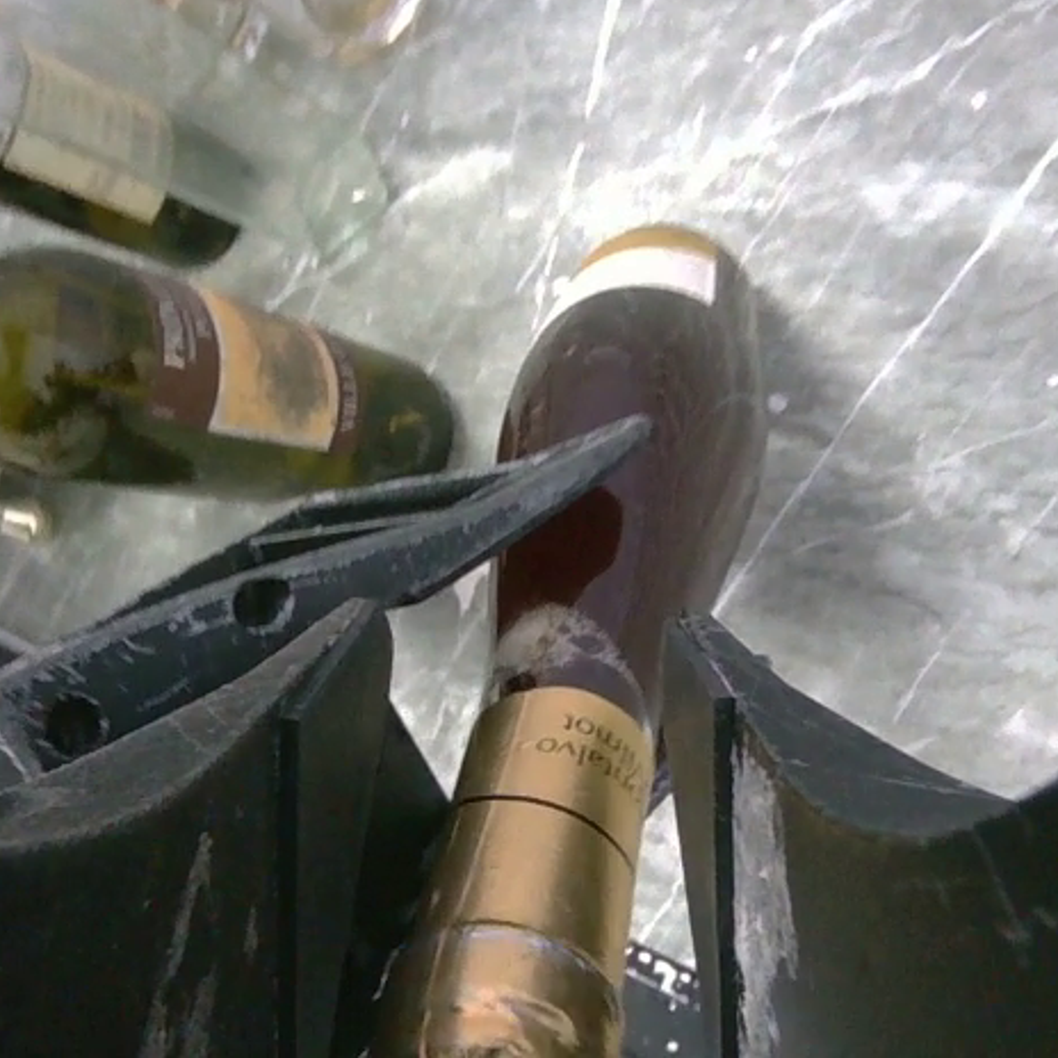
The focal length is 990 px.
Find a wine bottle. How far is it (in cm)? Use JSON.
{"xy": [119, 379], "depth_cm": 29.8}
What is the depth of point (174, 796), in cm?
7.4
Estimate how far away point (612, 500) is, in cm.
19.7
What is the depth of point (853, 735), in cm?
9.3
